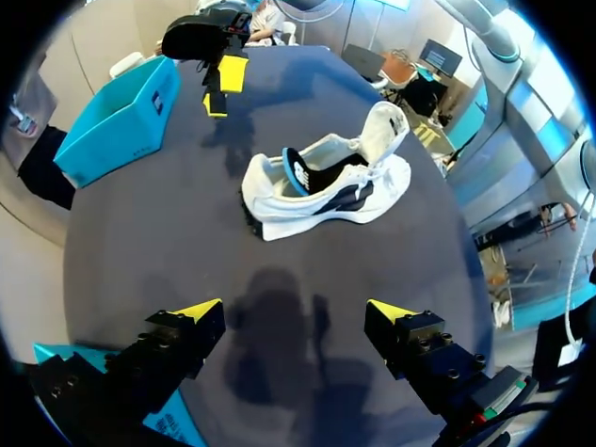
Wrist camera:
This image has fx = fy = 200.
Measure the point at (378, 76) to the point at (442, 99), straight line. Use centimetres.
Answer:
128.1
Measure the point at (326, 60) to the point at (263, 287), straight line. Use centimetres.
Answer:
83.9
Measure the point at (280, 385) to the point at (251, 380), straight line. Use centimetres.
Answer:
3.9
Camera-wise, the point at (442, 99) or the point at (280, 385), which is closer?
Answer:
point at (280, 385)
I'd like the distance from the camera to the point at (181, 124). Use centimetres.
Answer:
37.9
What distance is the point at (251, 380) from the camera at? Use centimetres.
Answer:
20.5
Could you check if the point at (378, 76) is closer to the camera than 290 cm?
Answer:
Yes.
